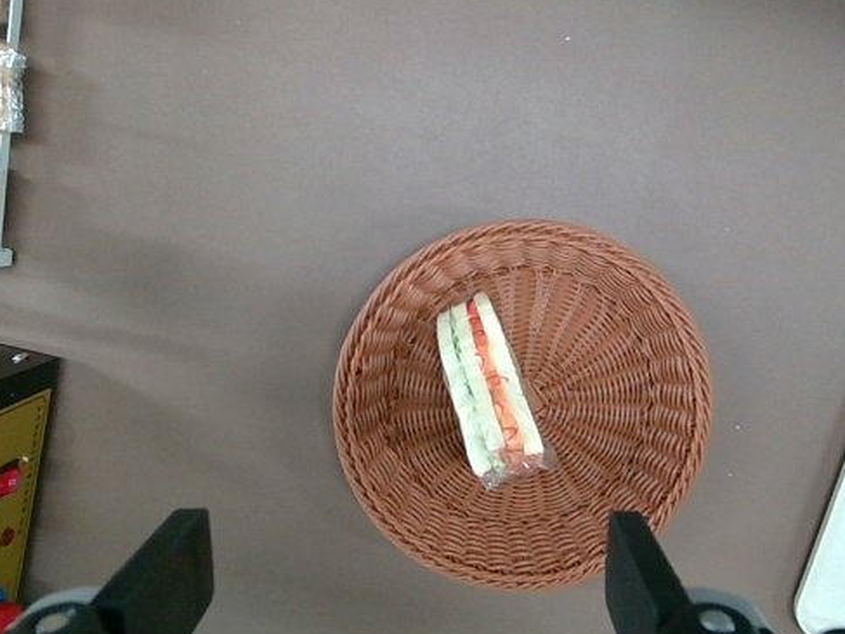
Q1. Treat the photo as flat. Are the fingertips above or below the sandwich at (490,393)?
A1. The fingertips appear below the sandwich at (490,393) in the photo.

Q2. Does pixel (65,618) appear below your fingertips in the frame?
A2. Yes.

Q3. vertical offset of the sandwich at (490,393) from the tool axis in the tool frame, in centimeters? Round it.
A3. The gripper should go 6 centimeters down.

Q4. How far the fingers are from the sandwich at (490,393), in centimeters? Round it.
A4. 31 centimeters.

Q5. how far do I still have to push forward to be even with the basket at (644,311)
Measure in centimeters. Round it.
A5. About 37 centimeters.

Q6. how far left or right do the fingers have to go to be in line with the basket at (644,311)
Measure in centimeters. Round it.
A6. 16 centimeters right or so.

